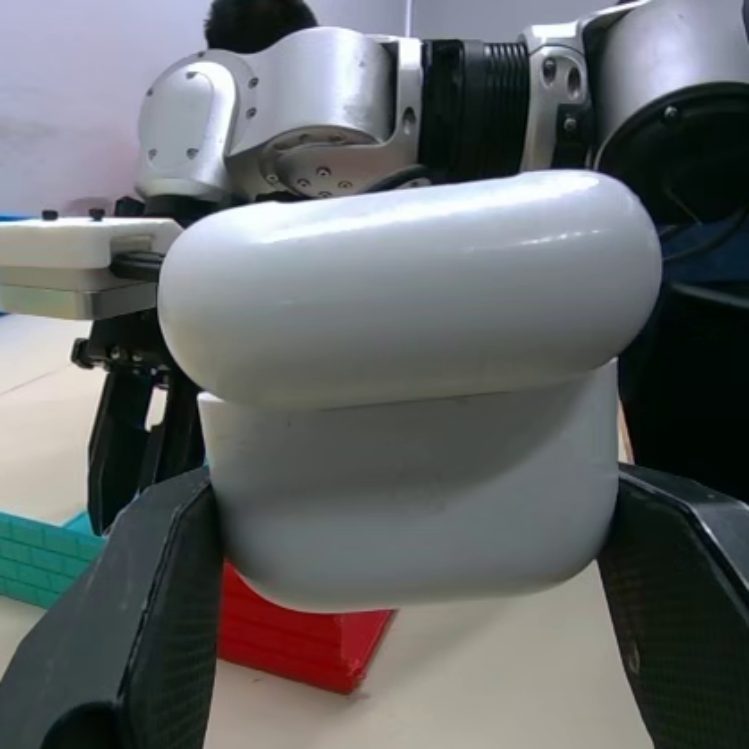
Test: the white case located at (413,383) width greater than 34 millimetres?
Options: Yes | No
Answer: Yes
What distance is the white case located at (413,383) from the camera at?
Options: 150 millimetres | 76 millimetres | 38 millimetres | 297 millimetres
Answer: 76 millimetres
